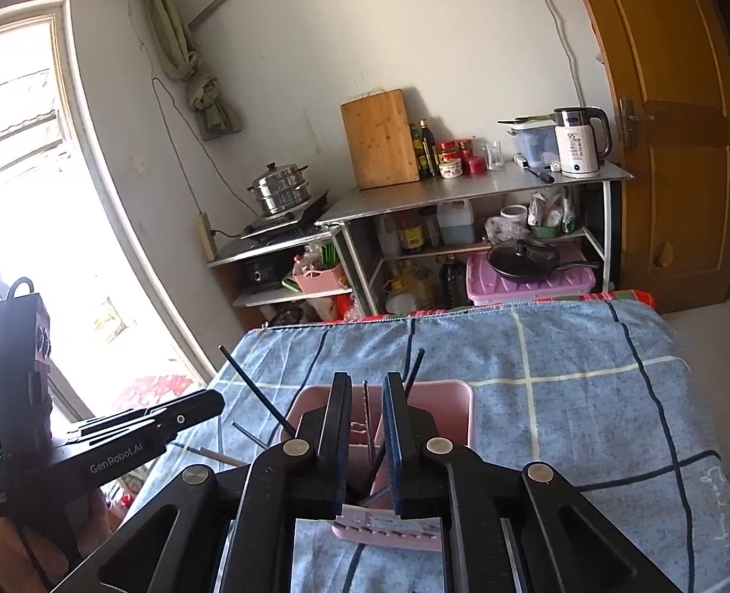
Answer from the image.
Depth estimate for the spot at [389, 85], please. It's about 129 cm away.
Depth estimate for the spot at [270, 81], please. It's about 138 cm away.
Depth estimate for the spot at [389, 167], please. It's about 143 cm away.
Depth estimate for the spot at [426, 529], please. It's about 21 cm away.
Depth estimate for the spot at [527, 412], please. It's about 33 cm away.
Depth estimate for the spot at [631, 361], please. It's about 32 cm away.
